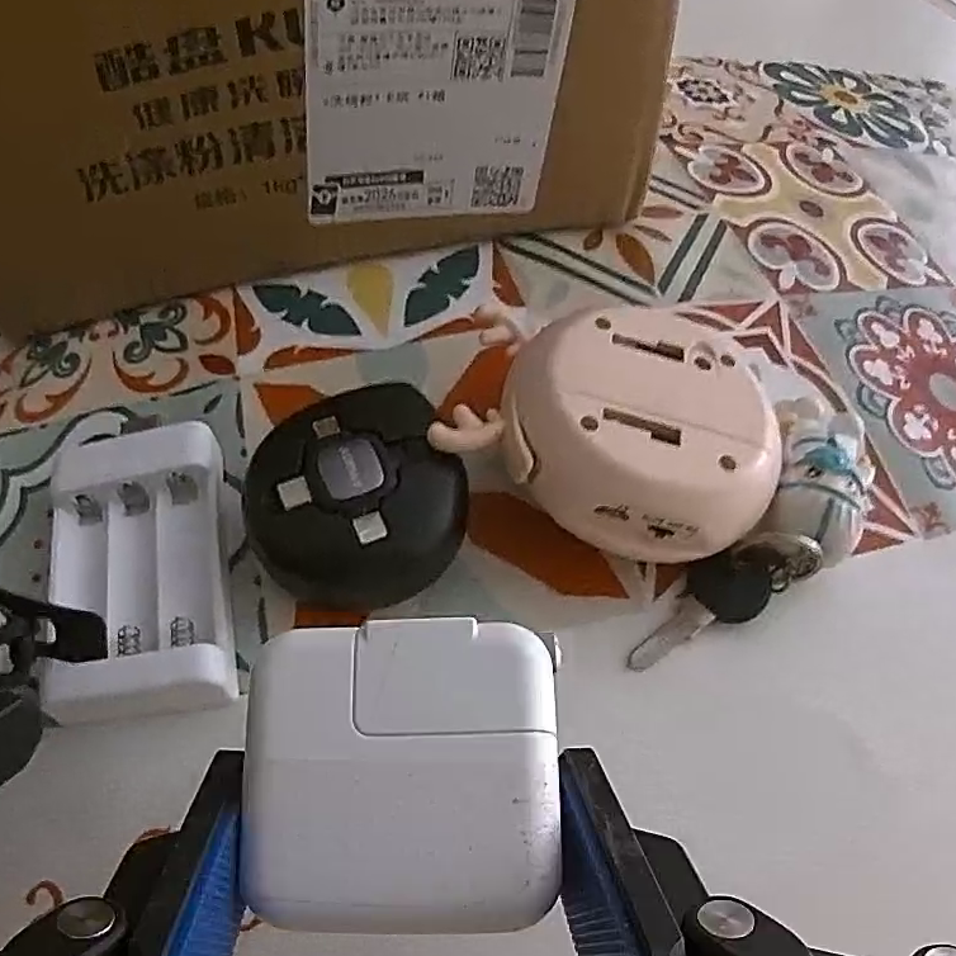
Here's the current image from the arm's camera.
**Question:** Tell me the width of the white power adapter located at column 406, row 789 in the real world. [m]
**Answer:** 0.04 m

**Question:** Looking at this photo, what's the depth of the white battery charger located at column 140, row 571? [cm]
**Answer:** 19 cm

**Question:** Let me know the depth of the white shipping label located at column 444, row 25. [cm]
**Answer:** 17 cm

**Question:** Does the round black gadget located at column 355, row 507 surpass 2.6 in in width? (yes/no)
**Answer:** no

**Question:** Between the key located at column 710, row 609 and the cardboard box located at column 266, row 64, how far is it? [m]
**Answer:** 0.18 m

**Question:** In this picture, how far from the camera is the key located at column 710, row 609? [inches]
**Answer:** 7 in

